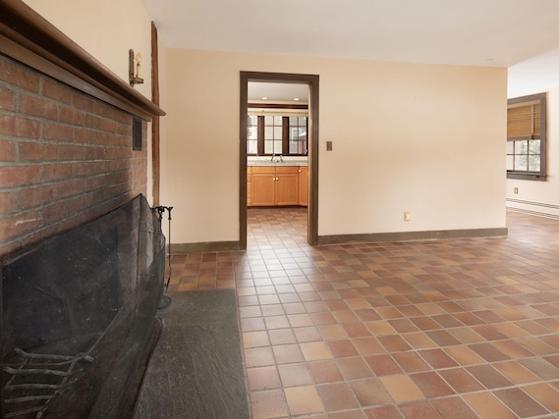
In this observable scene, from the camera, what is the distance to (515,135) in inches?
279

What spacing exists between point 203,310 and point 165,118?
7.62 ft

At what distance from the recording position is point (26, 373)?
85 centimetres

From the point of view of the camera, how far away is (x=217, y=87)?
4012mm

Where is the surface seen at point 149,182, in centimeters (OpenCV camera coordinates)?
(-115, -24, 320)

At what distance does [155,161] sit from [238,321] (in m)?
1.82

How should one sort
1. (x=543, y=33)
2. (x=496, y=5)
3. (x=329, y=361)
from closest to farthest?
(x=329, y=361) < (x=496, y=5) < (x=543, y=33)

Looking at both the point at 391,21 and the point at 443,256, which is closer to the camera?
the point at 391,21

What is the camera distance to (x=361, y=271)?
11.1 ft

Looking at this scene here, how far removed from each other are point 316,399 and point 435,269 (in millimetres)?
2312

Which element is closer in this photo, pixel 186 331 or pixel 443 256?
pixel 186 331

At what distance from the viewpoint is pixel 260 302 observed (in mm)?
2632

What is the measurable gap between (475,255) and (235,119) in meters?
3.00

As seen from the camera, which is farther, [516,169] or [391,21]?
[516,169]

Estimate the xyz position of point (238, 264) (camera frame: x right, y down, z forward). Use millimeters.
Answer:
(-411, 545, 3597)

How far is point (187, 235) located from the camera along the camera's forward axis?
4.07 meters

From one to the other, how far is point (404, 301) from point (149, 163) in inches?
93.1

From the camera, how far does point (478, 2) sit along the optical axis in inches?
115

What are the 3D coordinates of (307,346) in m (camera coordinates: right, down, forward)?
(0.15, 0.76, 2.01)

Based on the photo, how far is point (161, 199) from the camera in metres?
3.88

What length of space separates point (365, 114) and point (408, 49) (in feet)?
2.68

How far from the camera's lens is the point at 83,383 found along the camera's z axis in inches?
37.8

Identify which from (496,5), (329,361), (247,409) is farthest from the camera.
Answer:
(496,5)
